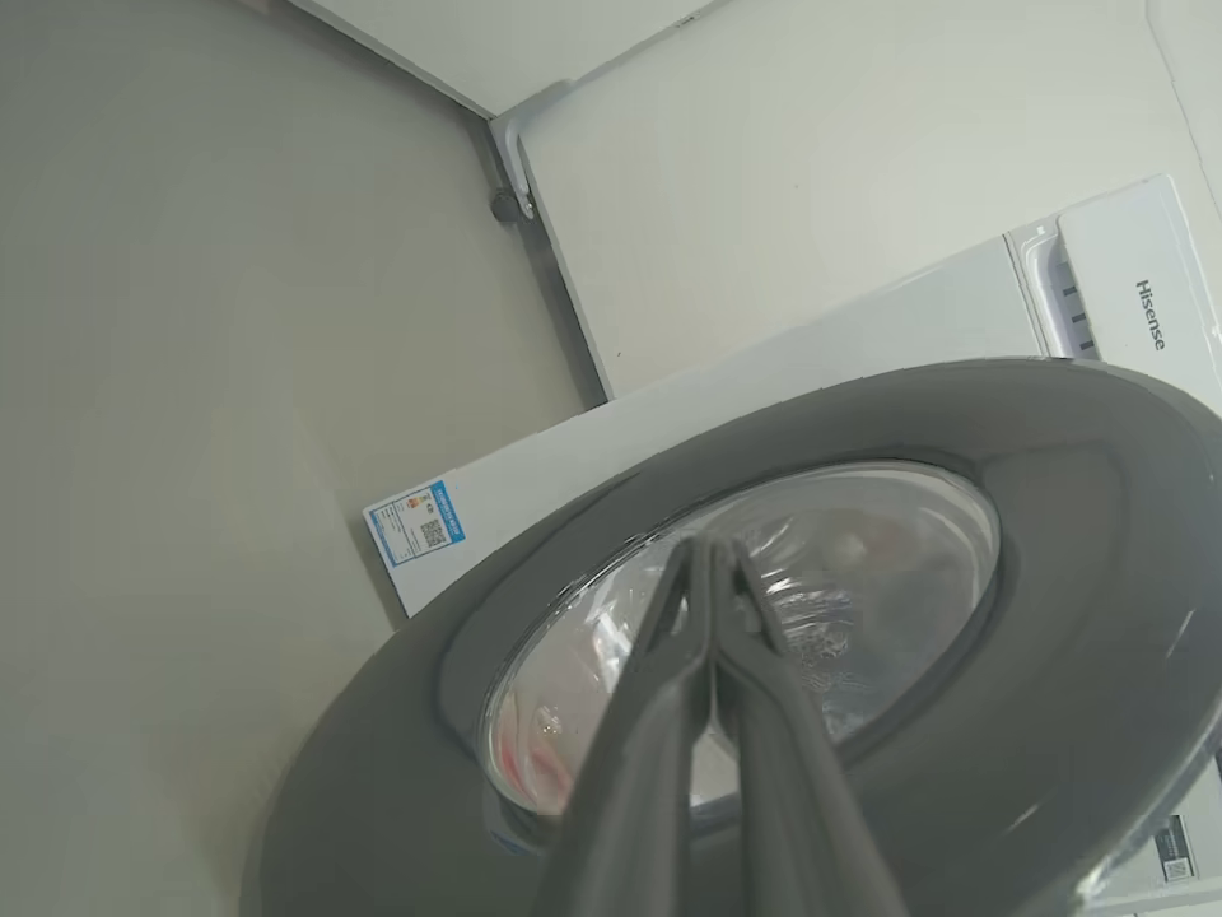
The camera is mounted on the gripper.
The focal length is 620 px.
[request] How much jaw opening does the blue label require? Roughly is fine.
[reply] 6 cm
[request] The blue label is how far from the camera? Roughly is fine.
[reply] 64 cm
